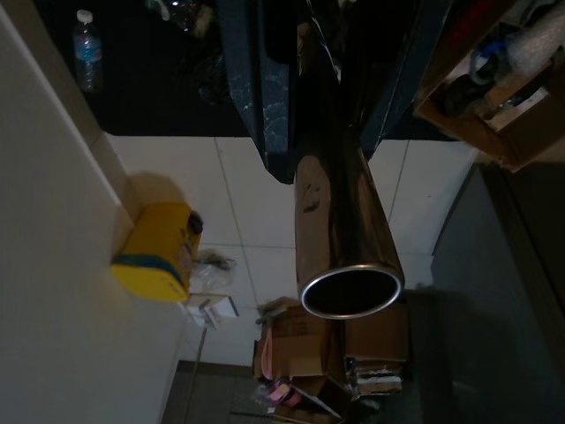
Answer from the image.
The camera sees the surface at x=434, y=105 at a depth of 656 mm.
The surface at x=222, y=90 sits 661 mm from the camera.
Judging by eye, the surface at x=184, y=217 is 1048 mm from the camera.
The photo places the surface at x=510, y=134 at a depth of 716 mm.
From where the picture was taken, the surface at x=228, y=229 is about 1138 mm away.
